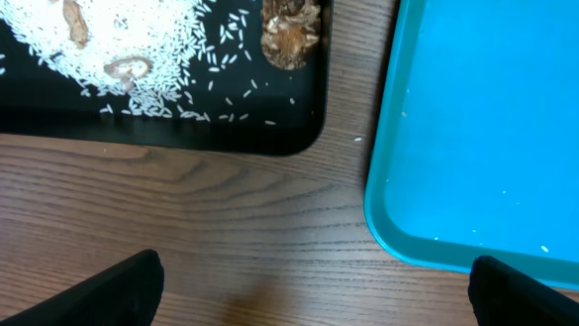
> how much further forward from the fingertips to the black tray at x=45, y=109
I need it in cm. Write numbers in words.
fourteen centimetres
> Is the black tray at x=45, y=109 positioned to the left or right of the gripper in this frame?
left
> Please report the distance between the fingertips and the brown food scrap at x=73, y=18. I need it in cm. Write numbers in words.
twenty-two centimetres
